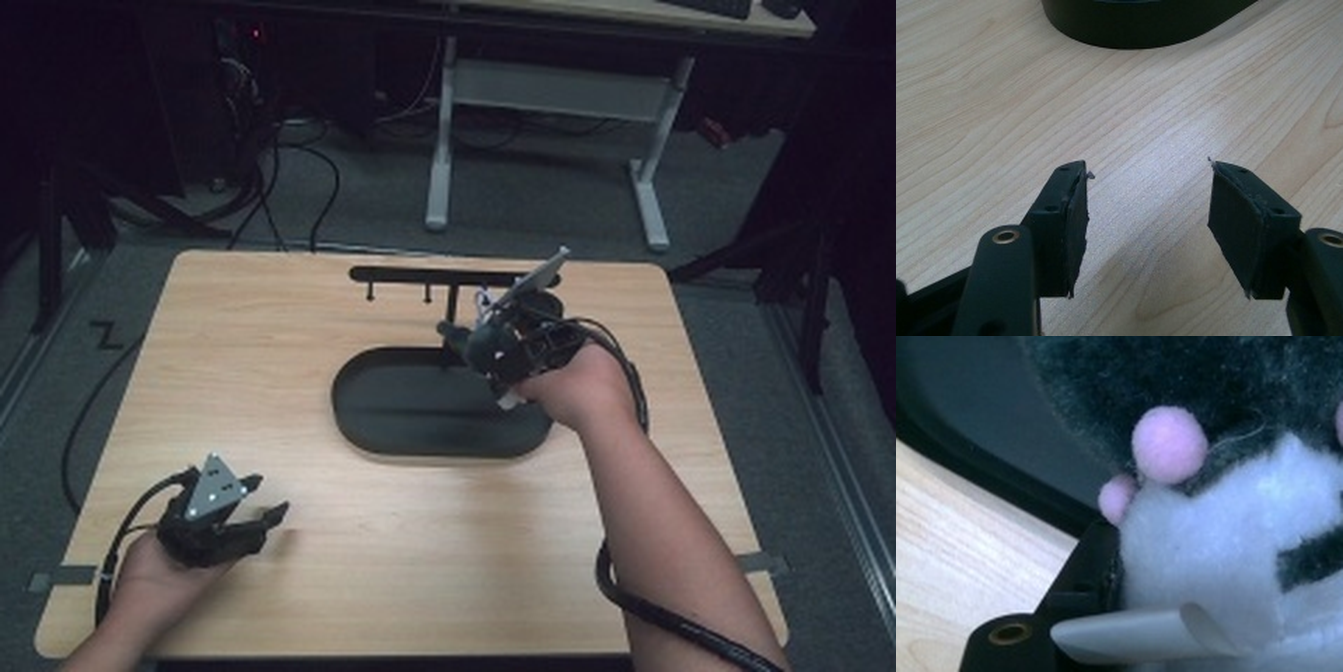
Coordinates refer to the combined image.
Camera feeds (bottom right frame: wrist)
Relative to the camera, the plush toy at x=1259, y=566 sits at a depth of 5.9 cm.
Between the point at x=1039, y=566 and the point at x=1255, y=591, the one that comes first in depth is the point at x=1255, y=591.
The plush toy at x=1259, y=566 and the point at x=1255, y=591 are 0.3 cm apart.
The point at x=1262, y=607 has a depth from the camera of 5.9 cm.
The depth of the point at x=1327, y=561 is 5.8 cm.
